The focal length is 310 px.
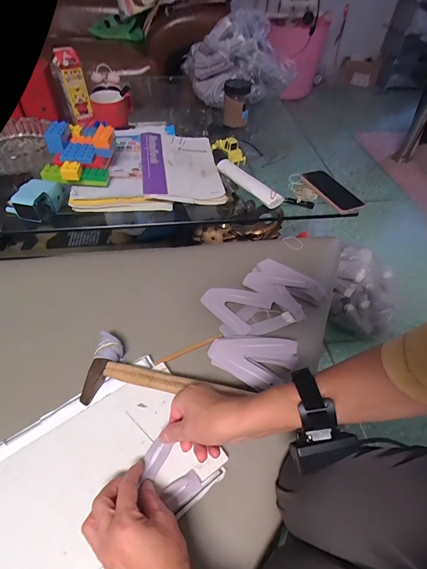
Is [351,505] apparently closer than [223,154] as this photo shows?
Yes

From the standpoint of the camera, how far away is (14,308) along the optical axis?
1.887 feet

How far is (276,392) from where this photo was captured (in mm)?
332

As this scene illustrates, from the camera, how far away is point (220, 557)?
344mm

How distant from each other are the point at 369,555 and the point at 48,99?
1097mm

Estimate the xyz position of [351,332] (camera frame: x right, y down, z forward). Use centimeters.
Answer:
(42.9, 15.0, 97.6)

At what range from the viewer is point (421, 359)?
282 millimetres

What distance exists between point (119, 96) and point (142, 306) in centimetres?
64.4

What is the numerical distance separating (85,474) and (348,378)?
32.7 centimetres

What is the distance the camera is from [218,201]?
0.682 m

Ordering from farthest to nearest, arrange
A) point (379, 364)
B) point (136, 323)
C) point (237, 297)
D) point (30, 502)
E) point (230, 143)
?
point (230, 143), point (136, 323), point (237, 297), point (30, 502), point (379, 364)

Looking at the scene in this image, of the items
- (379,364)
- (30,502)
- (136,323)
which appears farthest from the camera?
(136,323)

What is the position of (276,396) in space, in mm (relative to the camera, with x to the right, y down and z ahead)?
(67, 118, 329)

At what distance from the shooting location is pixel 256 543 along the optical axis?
0.356 meters

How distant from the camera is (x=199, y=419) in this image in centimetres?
34.3

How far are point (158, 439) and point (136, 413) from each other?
0.052 m

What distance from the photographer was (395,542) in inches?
12.35

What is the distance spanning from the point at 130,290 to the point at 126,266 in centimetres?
4.9

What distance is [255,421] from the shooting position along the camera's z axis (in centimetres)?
32.7

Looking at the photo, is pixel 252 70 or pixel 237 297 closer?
pixel 237 297

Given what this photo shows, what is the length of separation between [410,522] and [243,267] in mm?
472

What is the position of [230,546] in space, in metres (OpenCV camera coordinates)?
(0.019, 0.294, 0.351)

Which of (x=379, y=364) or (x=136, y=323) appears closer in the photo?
(x=379, y=364)
